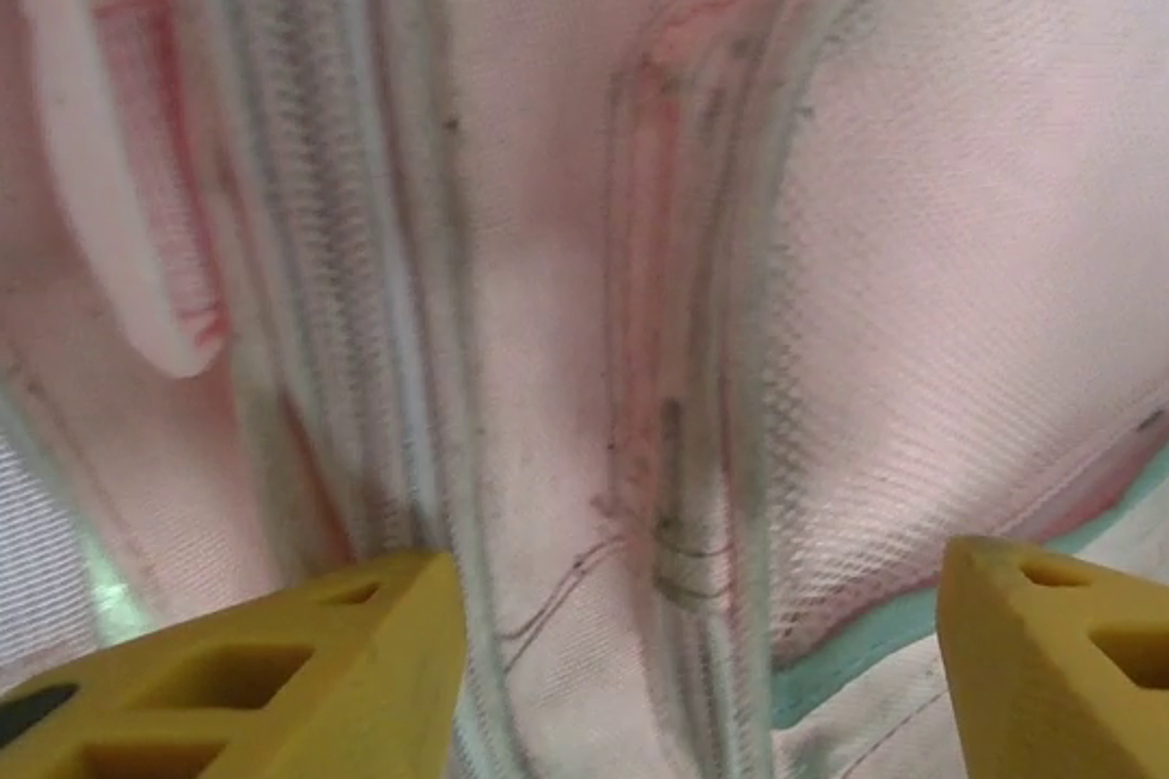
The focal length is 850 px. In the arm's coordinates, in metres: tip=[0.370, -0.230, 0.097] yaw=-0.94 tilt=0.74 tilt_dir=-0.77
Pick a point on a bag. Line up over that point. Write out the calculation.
Bag: at (710, 187)
Where the gripper would land: (664, 557)
Gap right in the picture ≈ 0.009 m
Gap up in the picture ≈ 0.042 m
Picture right, in the arm's axes = (cos(yaw), sin(yaw)) = (cos(-0.94), sin(-0.94)) = (0.590, -0.808)
Picture up, in the arm's axes = (-sin(yaw), cos(yaw)) = (0.808, 0.590)
Move = gap right · picture right + gap up · picture up = 0.009 · (0.590, -0.808) + 0.042 · (0.808, 0.590) = (0.039, 0.018) m
Goal = tip + move = (0.370, -0.230) + (0.039, 0.018) = (0.409, -0.212) m
Distance to move = √(0.039² + 0.018²) = 0.043 m
Already lined up (within 0.02 m)? 0.043 ≥ 0.02, so no
